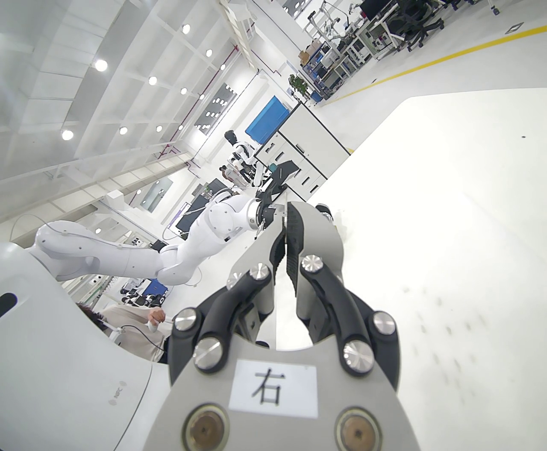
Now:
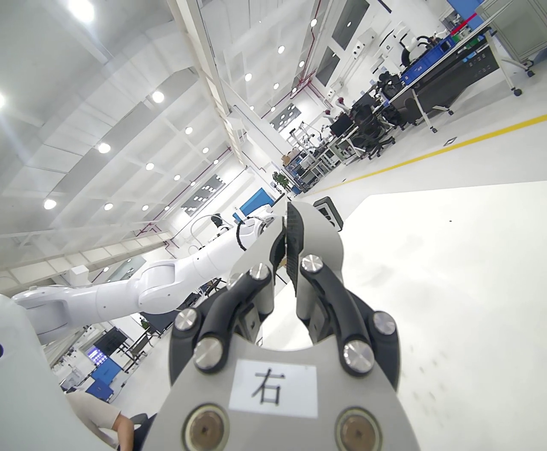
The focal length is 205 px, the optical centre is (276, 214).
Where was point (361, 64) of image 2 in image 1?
out of view
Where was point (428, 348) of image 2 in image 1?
[462, 306]
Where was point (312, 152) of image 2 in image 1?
[336, 44]
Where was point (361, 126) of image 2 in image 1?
[401, 4]
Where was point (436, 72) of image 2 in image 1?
out of view
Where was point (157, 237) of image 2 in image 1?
[178, 159]
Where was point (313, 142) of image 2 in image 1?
[338, 29]
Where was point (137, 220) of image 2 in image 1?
[154, 142]
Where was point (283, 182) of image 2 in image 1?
[301, 88]
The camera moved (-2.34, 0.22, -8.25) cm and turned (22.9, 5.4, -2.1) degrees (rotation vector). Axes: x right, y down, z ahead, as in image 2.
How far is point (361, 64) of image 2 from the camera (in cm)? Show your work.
In image 1: out of view, so can't triangulate
Depth ≈ 565.3 cm
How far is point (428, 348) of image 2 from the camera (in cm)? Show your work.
In image 1: (462, 306)
Lens distortion: too large to triangulate
Depth ≈ 23.8 cm
